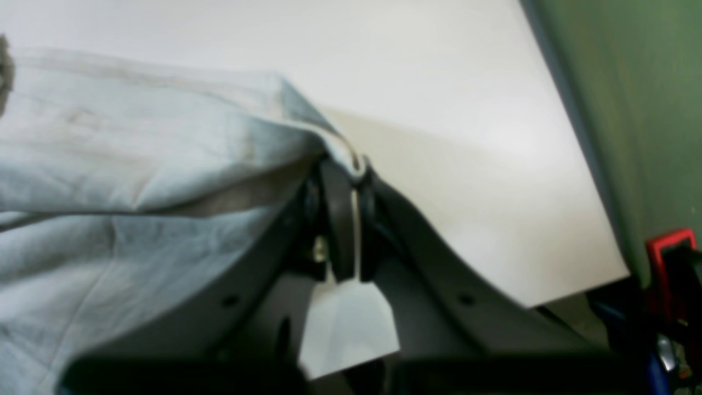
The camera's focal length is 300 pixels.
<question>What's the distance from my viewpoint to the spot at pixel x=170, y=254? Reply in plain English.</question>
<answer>Roughly 0.180 metres.</answer>
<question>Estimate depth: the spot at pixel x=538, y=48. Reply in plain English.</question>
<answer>0.187 metres.</answer>
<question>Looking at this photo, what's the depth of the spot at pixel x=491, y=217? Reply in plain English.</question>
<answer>Around 0.193 metres.</answer>
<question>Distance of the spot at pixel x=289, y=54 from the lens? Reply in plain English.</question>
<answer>Approximately 0.199 metres.</answer>
